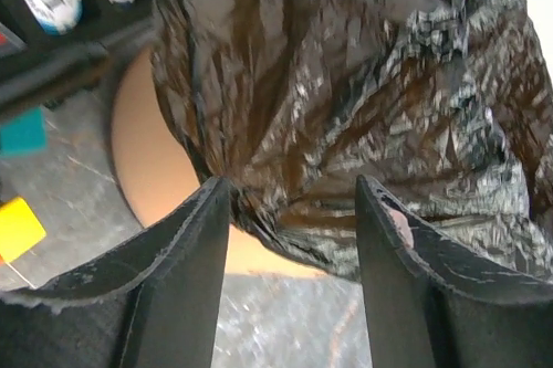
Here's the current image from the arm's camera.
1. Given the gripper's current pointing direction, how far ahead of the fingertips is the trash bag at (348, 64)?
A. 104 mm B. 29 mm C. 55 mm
C
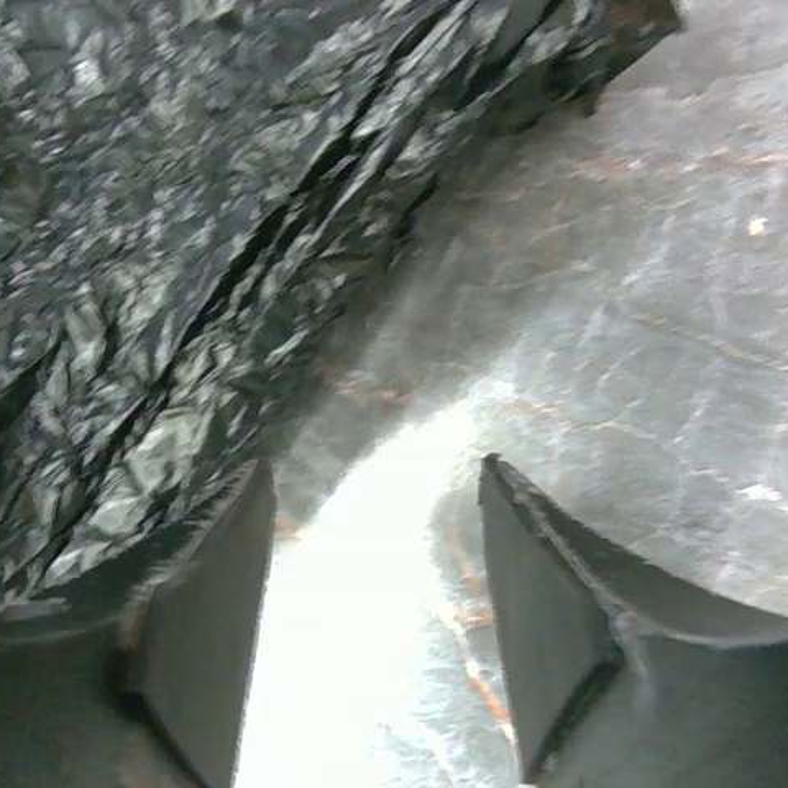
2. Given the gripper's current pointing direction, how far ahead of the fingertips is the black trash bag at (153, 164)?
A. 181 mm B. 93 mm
B
